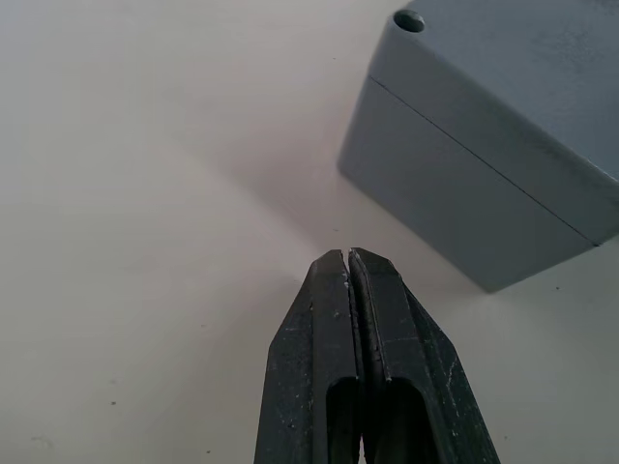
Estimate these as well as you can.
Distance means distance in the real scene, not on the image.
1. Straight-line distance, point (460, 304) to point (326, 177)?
around 0.063 m
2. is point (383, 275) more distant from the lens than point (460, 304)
no
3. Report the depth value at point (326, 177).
around 0.139 m
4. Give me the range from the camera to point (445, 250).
around 0.129 m
